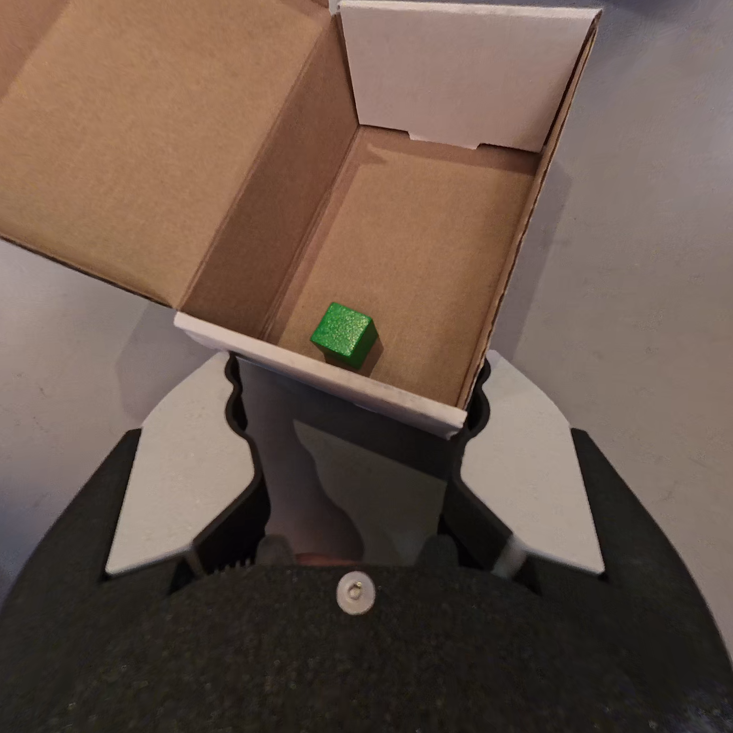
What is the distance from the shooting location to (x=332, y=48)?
0.146 metres

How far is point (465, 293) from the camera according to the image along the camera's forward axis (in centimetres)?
15.2

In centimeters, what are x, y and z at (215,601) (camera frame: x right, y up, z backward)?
(-2.3, -3.5, -4.7)

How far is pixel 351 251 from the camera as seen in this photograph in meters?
0.167

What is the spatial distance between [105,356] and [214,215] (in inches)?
4.62

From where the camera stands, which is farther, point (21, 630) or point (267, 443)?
point (267, 443)

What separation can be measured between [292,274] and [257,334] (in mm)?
36

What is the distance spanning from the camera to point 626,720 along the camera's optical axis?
0.038 meters

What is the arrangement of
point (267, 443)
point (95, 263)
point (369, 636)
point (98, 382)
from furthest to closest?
1. point (98, 382)
2. point (267, 443)
3. point (95, 263)
4. point (369, 636)

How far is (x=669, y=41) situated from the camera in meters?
0.171

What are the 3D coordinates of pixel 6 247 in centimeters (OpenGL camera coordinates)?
(-24.4, 8.0, -21.3)

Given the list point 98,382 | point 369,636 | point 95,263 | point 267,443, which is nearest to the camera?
point 369,636

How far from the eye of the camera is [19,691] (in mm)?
41

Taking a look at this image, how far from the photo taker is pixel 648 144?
15.8 centimetres

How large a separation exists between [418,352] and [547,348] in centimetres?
5.6

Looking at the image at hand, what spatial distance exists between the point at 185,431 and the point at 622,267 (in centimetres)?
18.4

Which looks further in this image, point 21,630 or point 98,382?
point 98,382

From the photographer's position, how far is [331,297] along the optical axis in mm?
162

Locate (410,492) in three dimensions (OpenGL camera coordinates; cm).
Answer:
(1.9, -5.4, -13.5)

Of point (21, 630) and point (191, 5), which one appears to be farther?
point (191, 5)

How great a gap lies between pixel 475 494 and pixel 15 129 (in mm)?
188

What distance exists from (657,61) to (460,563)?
26.3 cm

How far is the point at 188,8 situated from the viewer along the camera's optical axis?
0.127 meters
